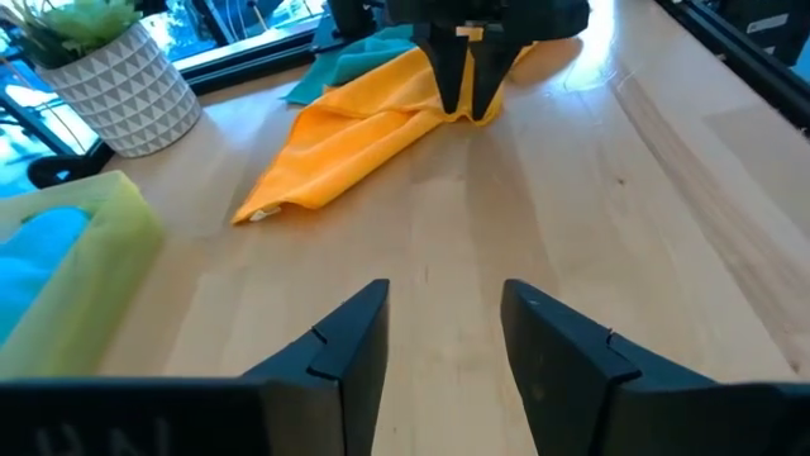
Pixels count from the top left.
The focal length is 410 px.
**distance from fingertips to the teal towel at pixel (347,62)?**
About 0.43 m.

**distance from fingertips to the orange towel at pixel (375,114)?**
About 0.34 m.

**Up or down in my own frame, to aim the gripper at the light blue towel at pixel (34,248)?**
Down.

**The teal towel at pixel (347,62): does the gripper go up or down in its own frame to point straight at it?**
Up.

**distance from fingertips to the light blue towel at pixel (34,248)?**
About 0.39 m.

